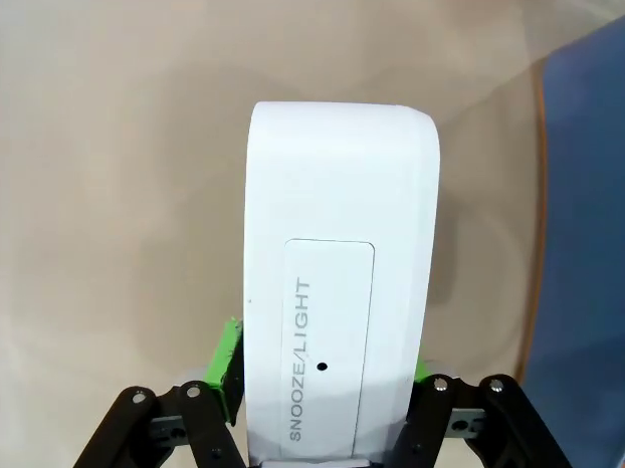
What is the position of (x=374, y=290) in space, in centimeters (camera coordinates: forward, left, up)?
(8.6, -1.5, -1.4)

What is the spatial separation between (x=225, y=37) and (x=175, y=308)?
4.85 inches

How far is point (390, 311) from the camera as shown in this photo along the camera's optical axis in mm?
87

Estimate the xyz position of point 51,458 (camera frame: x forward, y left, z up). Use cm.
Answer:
(16.9, 18.1, -15.4)

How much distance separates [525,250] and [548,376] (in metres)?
0.066

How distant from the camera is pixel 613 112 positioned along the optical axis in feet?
0.326

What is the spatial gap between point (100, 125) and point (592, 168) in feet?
0.701

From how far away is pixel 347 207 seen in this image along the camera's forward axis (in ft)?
0.271

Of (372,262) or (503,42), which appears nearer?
(372,262)

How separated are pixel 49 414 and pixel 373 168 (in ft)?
0.758

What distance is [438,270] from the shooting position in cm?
16.3

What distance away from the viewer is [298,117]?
0.083 meters

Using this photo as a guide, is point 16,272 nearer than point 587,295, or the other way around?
point 587,295

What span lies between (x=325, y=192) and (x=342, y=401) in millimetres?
55

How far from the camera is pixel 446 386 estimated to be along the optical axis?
9.9 centimetres

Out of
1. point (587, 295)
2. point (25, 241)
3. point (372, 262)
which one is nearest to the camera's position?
point (372, 262)

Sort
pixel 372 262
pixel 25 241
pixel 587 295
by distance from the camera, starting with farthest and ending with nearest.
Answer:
pixel 25 241
pixel 587 295
pixel 372 262

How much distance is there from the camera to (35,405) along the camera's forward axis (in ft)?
0.528

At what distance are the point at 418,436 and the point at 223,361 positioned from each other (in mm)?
67

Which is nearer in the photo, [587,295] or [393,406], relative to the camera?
[393,406]

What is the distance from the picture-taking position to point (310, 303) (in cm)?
8.7

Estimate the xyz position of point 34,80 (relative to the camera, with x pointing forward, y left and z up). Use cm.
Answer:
(13.4, 14.0, 7.8)

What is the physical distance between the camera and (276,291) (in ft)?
0.283
